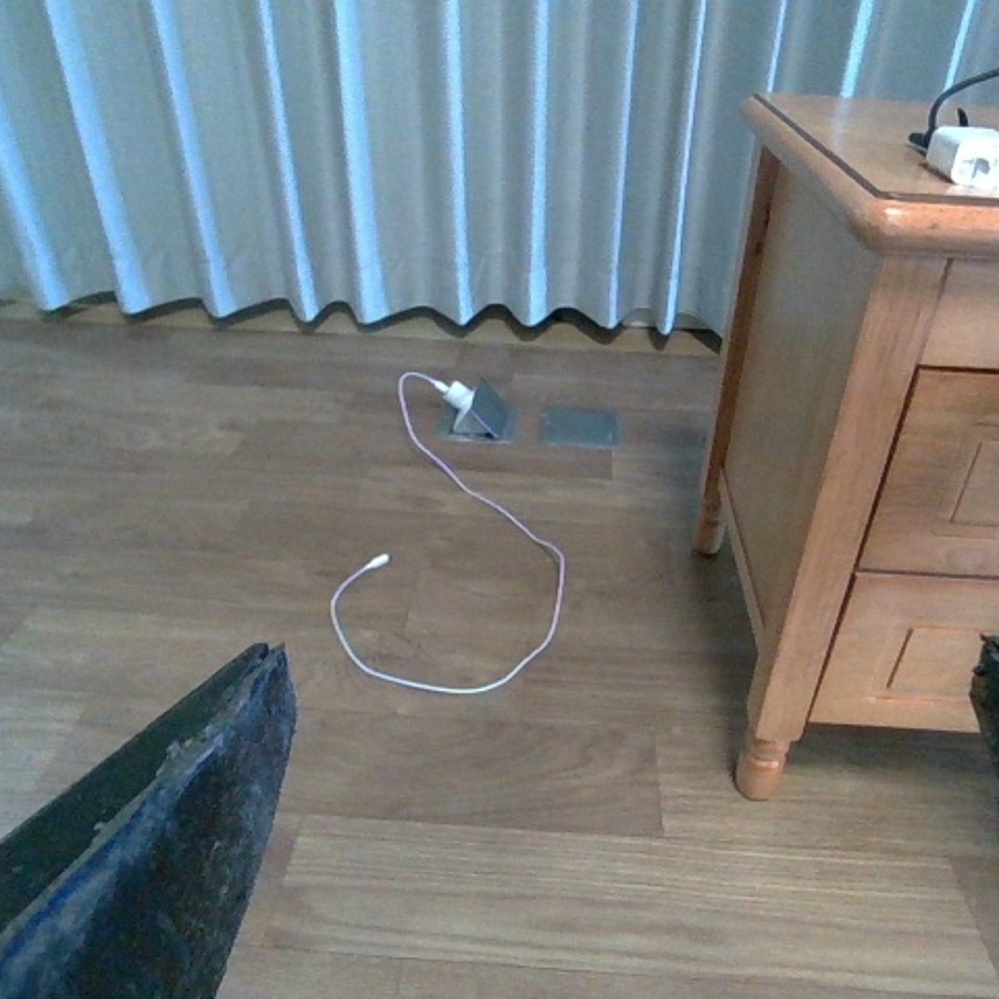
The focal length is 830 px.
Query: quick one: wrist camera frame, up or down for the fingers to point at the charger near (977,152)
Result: up
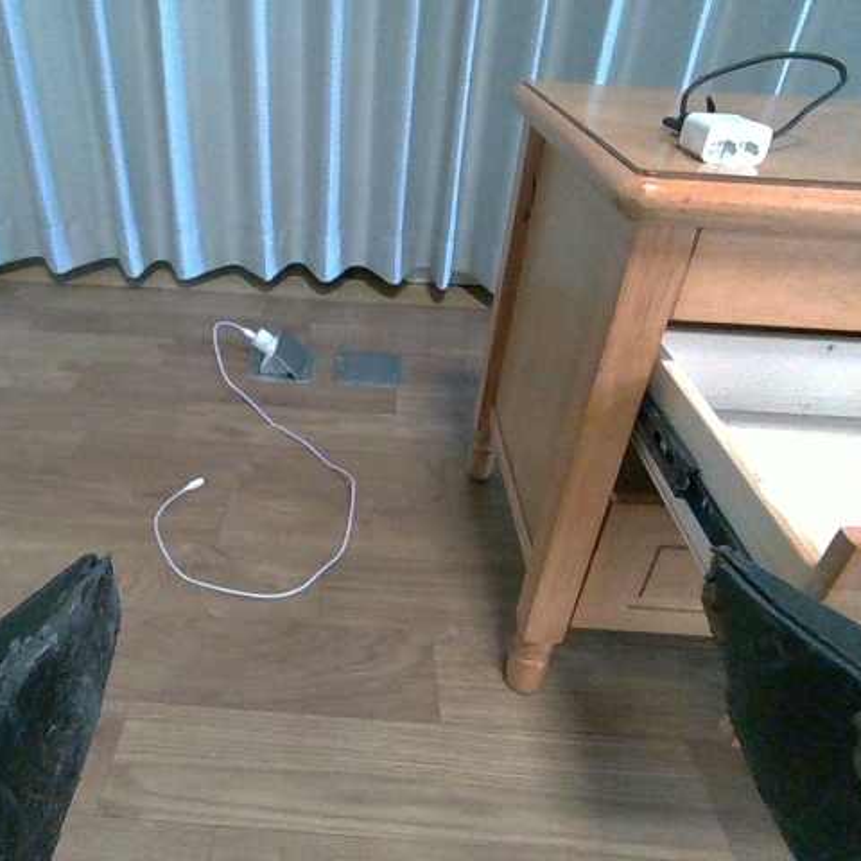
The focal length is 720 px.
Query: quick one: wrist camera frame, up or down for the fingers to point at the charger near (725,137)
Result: up
